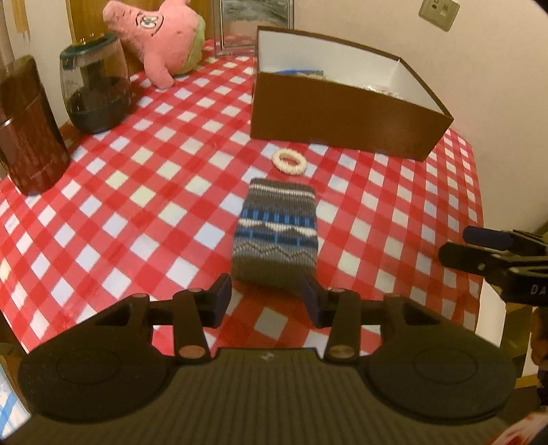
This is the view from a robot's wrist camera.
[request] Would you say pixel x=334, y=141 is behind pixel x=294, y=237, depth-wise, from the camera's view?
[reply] yes
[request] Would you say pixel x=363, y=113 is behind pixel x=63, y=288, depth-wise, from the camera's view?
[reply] yes
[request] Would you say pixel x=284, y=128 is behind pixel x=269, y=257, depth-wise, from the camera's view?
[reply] yes
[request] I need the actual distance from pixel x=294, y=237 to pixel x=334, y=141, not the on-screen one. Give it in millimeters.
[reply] The distance is about 197 mm.
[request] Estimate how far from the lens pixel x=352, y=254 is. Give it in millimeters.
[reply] That's 303 mm.
